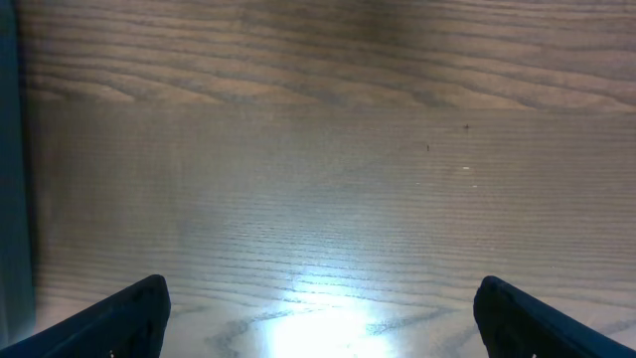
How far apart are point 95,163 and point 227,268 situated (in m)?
0.145

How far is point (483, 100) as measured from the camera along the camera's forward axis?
0.914 feet

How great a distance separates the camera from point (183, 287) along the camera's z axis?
0.285 m

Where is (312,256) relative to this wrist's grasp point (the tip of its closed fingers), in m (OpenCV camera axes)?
(-0.006, 0.033, 0.189)

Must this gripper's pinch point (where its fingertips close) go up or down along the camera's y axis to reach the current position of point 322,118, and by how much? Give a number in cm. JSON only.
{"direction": "up", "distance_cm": 8.6}

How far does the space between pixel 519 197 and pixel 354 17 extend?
213mm

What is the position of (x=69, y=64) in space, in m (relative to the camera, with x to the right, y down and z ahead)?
(-0.213, -0.098, 0.271)

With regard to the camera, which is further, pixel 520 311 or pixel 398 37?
pixel 398 37

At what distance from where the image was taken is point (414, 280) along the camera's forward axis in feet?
0.943

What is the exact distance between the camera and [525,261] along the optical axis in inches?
11.35

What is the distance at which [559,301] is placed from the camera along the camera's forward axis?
11.47 inches

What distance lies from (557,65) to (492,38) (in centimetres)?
6.3

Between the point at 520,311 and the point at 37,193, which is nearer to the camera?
the point at 520,311

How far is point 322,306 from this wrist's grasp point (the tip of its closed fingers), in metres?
0.208

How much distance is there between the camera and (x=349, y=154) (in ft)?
0.918

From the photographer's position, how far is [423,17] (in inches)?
10.76

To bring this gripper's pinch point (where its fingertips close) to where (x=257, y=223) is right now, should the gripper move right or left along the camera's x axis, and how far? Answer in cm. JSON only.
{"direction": "left", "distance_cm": 5.4}

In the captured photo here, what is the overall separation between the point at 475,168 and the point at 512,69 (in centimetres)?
9.1

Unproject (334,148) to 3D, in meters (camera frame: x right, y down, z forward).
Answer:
(0.012, -0.027, 0.279)

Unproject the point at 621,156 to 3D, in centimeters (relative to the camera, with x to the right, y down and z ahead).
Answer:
(26.8, -2.1, 28.4)

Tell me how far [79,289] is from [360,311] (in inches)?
9.85

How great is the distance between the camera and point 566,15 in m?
0.276

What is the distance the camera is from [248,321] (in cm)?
28.7

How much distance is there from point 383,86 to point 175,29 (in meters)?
0.182

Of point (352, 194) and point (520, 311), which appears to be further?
point (352, 194)
